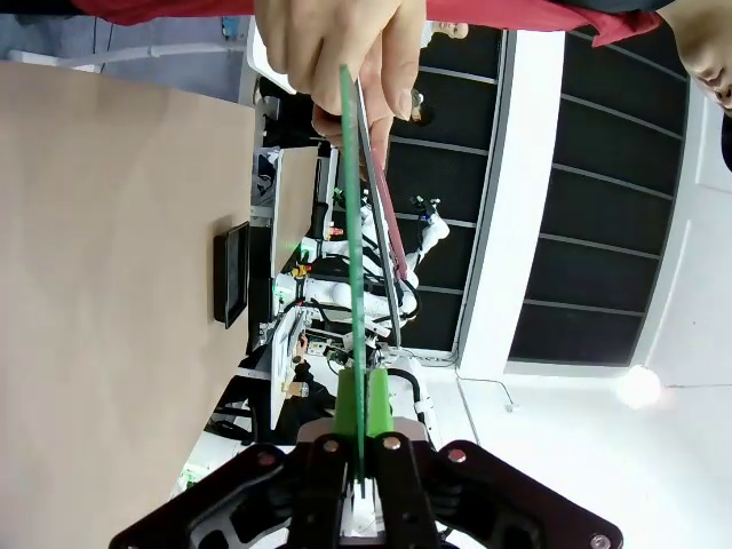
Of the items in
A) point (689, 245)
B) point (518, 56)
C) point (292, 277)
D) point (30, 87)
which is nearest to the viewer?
point (30, 87)

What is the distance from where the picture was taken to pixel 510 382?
5108 mm

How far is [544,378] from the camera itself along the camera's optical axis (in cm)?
524.1

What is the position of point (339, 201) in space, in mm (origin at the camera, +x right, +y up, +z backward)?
(-286, 866, -4483)

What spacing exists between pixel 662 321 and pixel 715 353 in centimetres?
113.3

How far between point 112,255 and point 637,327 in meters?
6.566

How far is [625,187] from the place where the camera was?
455.6 centimetres

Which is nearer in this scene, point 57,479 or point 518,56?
point 57,479

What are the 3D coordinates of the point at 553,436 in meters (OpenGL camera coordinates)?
(2.104, -1.742, -4.091)

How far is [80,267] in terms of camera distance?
32.2 cm

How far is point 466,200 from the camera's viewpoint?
186.53 inches

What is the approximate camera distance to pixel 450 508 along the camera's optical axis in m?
0.106

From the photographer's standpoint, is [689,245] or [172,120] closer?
[172,120]

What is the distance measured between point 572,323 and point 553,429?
5.460ft

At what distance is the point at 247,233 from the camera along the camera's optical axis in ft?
2.772

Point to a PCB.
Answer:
[352, 253]

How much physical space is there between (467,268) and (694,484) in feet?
12.887

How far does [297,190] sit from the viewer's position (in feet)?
7.358
